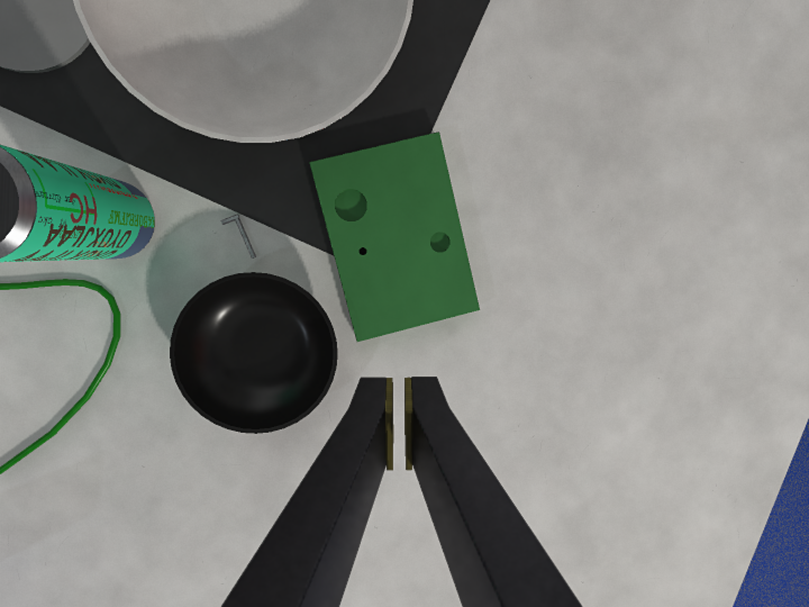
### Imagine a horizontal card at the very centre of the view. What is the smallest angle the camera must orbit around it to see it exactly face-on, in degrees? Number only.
8

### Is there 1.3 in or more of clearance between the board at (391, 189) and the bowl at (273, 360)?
No

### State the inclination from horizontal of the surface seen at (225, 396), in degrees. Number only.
45

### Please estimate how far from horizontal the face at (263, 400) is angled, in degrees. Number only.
38

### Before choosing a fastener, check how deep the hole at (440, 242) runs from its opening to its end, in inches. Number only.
0.2

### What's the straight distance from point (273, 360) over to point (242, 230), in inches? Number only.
3.7

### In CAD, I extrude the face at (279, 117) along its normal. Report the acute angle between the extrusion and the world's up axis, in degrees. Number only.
41

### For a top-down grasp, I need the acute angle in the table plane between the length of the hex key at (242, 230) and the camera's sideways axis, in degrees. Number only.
69

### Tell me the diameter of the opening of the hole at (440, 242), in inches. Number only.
0.6

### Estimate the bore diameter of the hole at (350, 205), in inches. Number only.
0.9

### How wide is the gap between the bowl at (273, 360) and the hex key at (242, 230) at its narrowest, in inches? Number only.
0.8

